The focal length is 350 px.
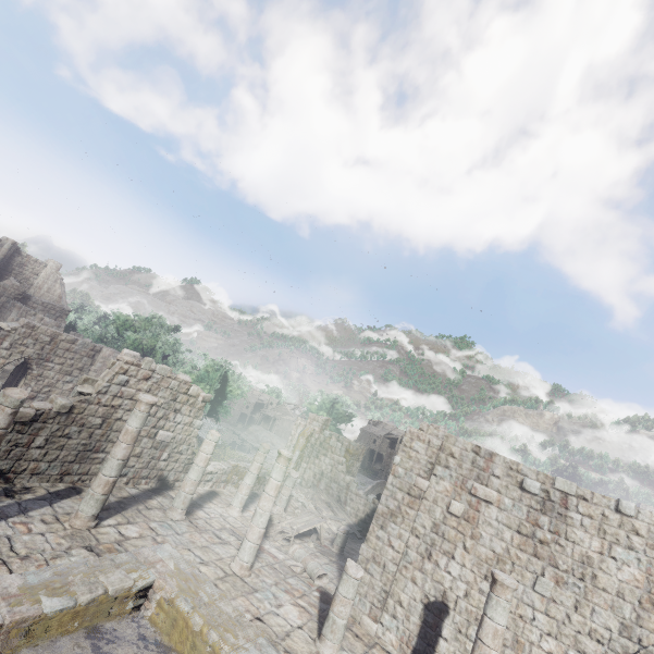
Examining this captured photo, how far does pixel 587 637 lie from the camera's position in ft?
30.5

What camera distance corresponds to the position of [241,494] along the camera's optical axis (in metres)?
16.0

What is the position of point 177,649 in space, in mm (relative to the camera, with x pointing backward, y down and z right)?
(-7657, 7188, -3320)

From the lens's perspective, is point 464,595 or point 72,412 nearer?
point 464,595

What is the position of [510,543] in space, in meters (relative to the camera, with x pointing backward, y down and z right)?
(-10.72, 6.67, 5.63)

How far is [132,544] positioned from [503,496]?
11.5m

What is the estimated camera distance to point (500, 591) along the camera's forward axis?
8.10m

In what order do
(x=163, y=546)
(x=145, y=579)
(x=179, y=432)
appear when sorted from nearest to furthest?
(x=145, y=579), (x=163, y=546), (x=179, y=432)

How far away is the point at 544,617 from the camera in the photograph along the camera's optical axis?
979cm

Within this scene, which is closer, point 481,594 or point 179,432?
point 481,594

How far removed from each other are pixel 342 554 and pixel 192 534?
26.2ft

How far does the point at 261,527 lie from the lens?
11.3 meters

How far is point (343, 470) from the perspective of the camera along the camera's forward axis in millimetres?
23563

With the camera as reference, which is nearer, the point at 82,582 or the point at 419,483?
the point at 82,582

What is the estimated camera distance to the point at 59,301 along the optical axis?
39.2 meters

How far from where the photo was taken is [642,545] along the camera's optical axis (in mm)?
9560

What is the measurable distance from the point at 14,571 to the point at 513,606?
42.1 ft

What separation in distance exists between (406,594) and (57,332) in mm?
22932

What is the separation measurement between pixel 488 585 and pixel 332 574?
6186mm

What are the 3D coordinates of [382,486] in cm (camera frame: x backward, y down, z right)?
(-4616, 2136, 732)

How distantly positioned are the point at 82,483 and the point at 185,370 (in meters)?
22.3

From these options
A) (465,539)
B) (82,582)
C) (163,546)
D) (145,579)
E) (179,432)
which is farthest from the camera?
(179,432)

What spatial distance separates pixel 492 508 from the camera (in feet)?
36.9
